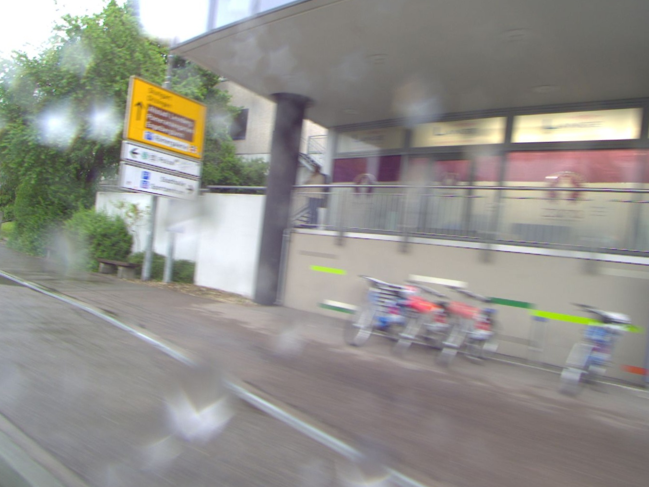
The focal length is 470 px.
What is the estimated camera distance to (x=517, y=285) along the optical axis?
27.5 ft

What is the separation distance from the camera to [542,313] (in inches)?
320

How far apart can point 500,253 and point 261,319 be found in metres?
4.71

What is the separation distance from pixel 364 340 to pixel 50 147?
15627 mm

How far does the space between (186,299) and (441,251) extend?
6.02 meters

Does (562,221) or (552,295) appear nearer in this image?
(552,295)

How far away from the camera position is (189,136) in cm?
1349

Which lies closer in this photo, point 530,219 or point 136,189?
point 530,219

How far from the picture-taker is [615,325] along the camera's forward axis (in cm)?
657

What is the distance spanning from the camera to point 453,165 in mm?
11516

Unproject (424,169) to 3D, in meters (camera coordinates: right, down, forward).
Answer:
(2.47, -1.77, 11.96)

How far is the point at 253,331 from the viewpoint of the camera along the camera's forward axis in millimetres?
8185

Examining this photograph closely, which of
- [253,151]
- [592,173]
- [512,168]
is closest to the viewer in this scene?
[592,173]

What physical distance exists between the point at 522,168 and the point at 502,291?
3386 mm

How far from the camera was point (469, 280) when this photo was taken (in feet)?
29.0

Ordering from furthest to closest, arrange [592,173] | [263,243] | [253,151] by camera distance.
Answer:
[253,151] → [263,243] → [592,173]

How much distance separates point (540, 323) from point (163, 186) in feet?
32.5

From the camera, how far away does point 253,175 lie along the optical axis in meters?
24.2

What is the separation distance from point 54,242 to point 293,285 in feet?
38.0

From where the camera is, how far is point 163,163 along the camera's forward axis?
506 inches

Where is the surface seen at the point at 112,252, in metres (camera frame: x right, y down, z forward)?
(-7.22, 0.31, 15.85)

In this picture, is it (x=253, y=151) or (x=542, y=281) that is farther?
(x=253, y=151)

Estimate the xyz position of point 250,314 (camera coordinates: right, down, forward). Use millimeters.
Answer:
(-1588, 1463, 10078)
